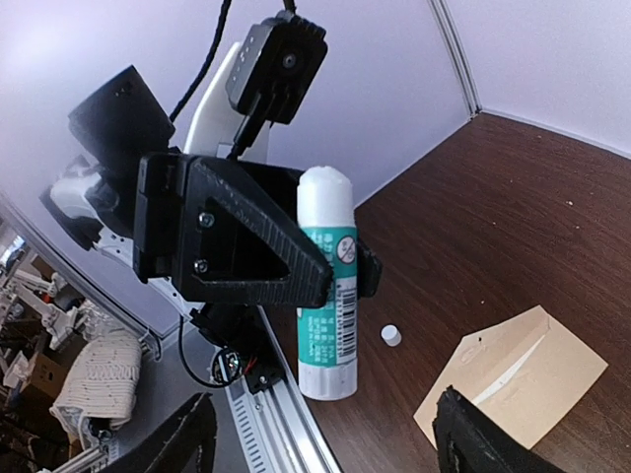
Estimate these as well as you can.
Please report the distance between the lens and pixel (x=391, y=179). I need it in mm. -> 797 mm
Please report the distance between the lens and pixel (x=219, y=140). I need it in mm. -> 168 mm
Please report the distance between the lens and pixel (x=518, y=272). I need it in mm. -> 427 mm
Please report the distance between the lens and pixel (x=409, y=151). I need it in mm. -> 790 mm
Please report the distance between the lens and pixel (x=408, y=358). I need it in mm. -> 428 mm
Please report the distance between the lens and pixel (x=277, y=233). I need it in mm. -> 117 mm
